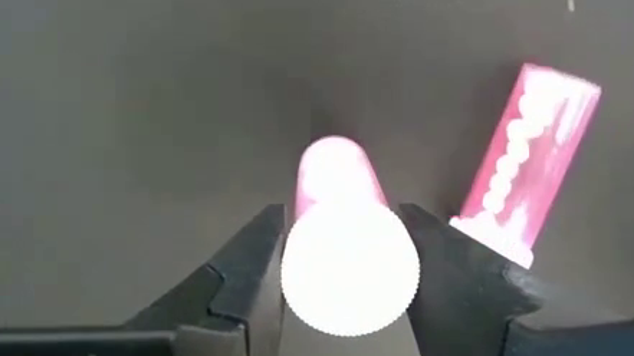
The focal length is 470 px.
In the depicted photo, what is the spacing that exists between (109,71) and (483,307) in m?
0.135

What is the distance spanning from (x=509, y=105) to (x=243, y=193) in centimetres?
9.3

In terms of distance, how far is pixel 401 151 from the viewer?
158 millimetres

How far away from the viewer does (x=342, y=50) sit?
0.146 metres

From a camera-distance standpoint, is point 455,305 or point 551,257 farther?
point 551,257

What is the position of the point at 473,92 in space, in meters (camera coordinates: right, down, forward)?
(0.051, -0.028, 0.151)

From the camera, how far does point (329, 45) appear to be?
0.146 meters

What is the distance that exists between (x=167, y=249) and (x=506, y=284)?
134 mm

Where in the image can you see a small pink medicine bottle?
[332, 178]

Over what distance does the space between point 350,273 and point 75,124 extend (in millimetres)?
122

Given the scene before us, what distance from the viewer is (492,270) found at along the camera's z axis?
74 millimetres

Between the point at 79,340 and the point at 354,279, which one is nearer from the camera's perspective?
the point at 79,340

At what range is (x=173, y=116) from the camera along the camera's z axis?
155 mm

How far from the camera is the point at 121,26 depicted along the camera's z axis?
0.145 m

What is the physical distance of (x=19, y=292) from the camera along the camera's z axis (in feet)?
0.597

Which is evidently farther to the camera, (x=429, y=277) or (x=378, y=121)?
(x=378, y=121)

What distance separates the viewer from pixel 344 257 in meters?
0.078

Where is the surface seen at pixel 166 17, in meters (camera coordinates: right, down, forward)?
(-0.048, -0.050, 0.144)
